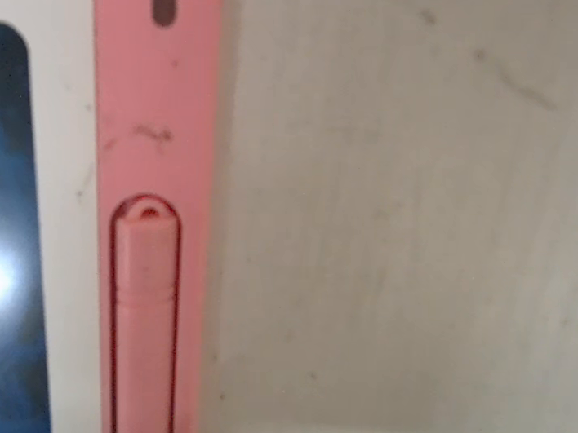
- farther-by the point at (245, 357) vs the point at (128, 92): 2.2 centimetres.
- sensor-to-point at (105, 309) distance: 7.9 centimetres.
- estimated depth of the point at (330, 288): 8.9 centimetres.
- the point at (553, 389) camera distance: 10.4 centimetres.
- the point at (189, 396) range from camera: 8.9 centimetres.
